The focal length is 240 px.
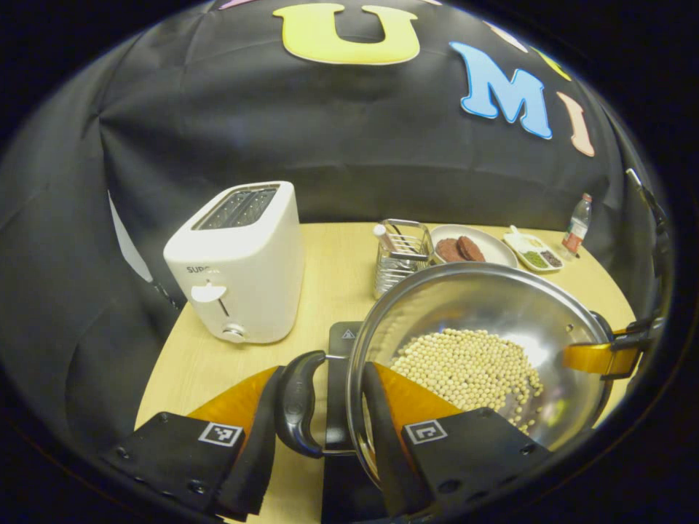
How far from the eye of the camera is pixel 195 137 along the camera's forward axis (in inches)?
14.33

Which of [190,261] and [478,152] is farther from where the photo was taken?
[478,152]

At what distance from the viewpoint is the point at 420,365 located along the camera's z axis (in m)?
0.190

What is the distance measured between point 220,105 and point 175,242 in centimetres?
39.5

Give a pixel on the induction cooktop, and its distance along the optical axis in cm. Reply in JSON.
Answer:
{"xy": [343, 338], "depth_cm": 24.9}

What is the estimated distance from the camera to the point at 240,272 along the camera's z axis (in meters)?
0.201

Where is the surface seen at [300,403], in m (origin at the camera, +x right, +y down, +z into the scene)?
(-0.022, 0.082, 0.096)

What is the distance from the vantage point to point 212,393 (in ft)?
0.692

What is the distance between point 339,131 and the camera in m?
0.421

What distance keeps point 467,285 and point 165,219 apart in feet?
2.299

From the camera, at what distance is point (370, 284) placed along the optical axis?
40.2 cm

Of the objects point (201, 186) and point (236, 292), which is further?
point (201, 186)

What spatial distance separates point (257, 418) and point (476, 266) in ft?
0.815

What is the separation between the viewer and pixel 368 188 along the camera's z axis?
1.712ft

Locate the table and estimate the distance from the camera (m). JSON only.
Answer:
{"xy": [334, 268], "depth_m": 0.433}

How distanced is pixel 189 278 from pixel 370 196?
1.474 feet

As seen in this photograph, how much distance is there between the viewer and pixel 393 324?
20.3cm

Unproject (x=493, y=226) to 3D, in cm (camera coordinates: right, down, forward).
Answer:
(44.7, -12.3, 61.0)

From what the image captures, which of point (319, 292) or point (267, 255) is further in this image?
point (319, 292)
